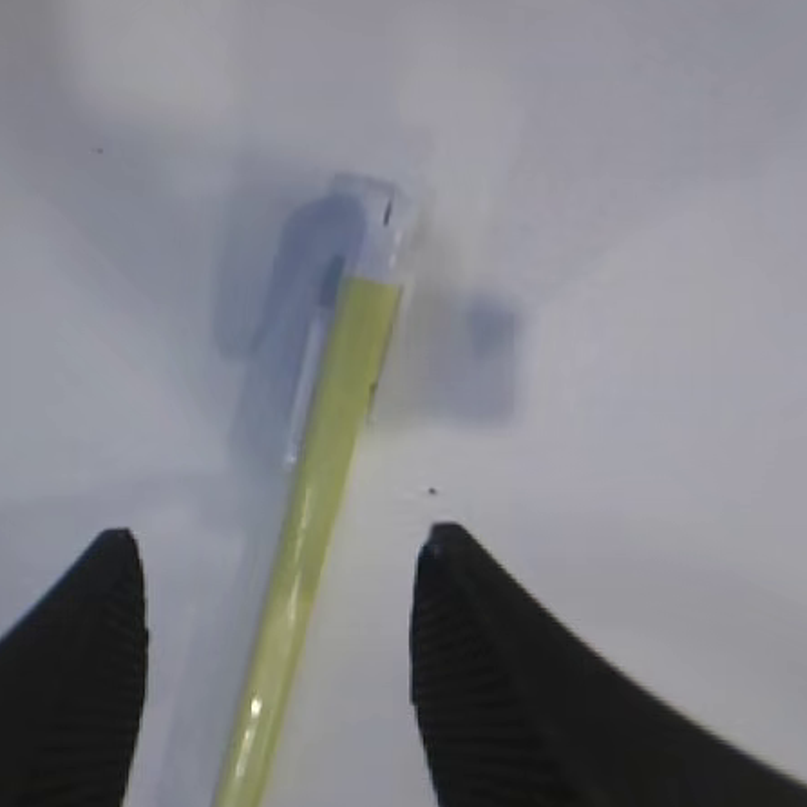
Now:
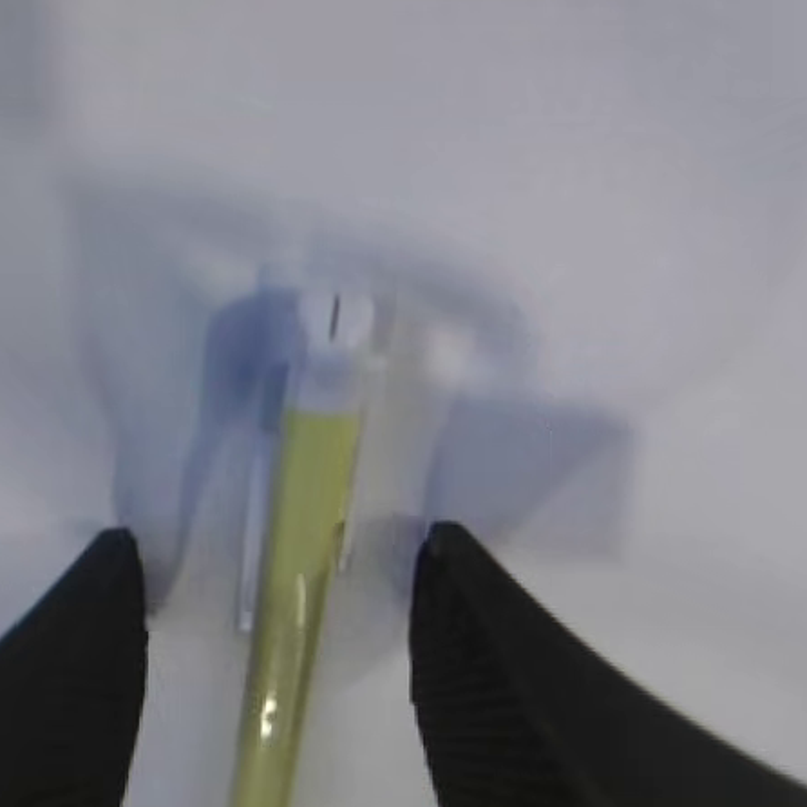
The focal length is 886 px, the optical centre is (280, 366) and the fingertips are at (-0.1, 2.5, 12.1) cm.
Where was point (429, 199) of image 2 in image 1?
[469, 124]
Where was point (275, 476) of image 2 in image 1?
[329, 335]
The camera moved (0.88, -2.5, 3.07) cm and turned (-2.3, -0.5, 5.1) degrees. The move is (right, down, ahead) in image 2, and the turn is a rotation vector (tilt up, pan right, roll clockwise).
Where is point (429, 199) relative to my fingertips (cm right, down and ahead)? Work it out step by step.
Same point in image 1: (469, 124)
Lens distortion: small
Without the rotation = (469, 124) rotated by (2.3, 0.5, -5.1) degrees = (455, 68)
Disparity in y = 68 - 199 = -131 px
Pixels from centre = 68 - 366 = -298 px
Depth = (focal length * move down - pixels from centre * move ahead) / disparity = (886 * (-2.5) - (-298) * 3.07) / (-131) = (-2215 - (-914.86)) / (-131) = -1300.14 / (-131) = 9.9 cm
Right of the camera = (x - centre x) * depth / focal length = (429 - 280) * 9.9 / 886 = 1.7 cm
Down from the camera = (y - centre y) * depth / focal length = (199 - 366) * 9.9 / 886 = -1.9 cm
Offset = (right, down, depth) - fingertips = (1.7, -1.9, 9.9) - (-0.1, 2.5, 12.1) = (1.8, -4.4, -2.2) cm
Between the fingers? no
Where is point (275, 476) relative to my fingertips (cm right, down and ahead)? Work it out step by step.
Same point in image 1: (329, 335)
Lens distortion: small
Without the rotation = (329, 335) rotated by (2.3, 0.5, -5.1) degrees = (332, 295)
Disparity in y = 295 - 476 = -181 px
Pixels from centre = 295 - 366 = -71 px
Depth = (focal length * move down - pixels from centre * move ahead) / disparity = (886 * (-2.5) - (-71) * 3.07) / (-181) = (-2215 - (-217.97)) / (-181) = -1997.03 / (-181) = 11.0 cm
Right of the camera = (x - centre x) * depth / focal length = (275 - 280) * 11.0 / 886 = -0.1 cm
Down from the camera = (y - centre y) * depth / focal length = (476 - 366) * 11.0 / 886 = 1.4 cm
Offset = (right, down, depth) - fingertips = (-0.1, 1.4, 11.0) - (-0.1, 2.5, 12.1) = (0.0, -1.1, -1.1) cm
Between the fingers? maybe
